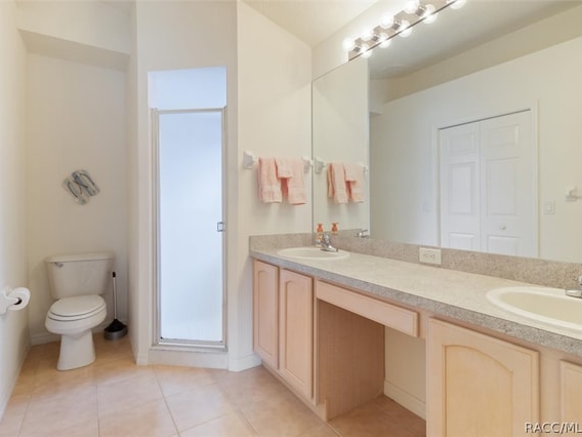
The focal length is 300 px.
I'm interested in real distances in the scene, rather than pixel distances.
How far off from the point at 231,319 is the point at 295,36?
2206 millimetres

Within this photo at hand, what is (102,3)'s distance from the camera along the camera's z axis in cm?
241

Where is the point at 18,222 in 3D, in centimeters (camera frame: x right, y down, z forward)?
(-201, 3, 213)

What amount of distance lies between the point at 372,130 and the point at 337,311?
118 cm

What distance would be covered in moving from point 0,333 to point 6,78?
1.56 meters

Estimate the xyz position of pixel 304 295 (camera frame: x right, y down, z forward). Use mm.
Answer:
(73, 428, 1666)

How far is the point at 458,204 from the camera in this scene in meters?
1.60

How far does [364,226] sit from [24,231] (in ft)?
8.65

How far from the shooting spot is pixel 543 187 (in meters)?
1.32

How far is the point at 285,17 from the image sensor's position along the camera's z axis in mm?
2176

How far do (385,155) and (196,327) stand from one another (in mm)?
1929

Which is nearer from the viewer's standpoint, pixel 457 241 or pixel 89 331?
pixel 457 241

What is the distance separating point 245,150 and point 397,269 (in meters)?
1.26

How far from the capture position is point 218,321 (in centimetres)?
237

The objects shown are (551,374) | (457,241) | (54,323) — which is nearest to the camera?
(551,374)

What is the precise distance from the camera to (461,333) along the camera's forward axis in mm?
994

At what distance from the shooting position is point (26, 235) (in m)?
2.37

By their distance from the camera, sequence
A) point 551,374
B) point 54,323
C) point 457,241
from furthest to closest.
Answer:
point 54,323 > point 457,241 > point 551,374

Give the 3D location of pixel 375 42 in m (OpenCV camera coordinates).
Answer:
(0.54, -1.14, 1.98)

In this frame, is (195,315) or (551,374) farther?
(195,315)

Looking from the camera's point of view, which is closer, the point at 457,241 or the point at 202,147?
the point at 457,241

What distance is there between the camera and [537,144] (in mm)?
1331

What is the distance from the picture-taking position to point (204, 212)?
2.44m
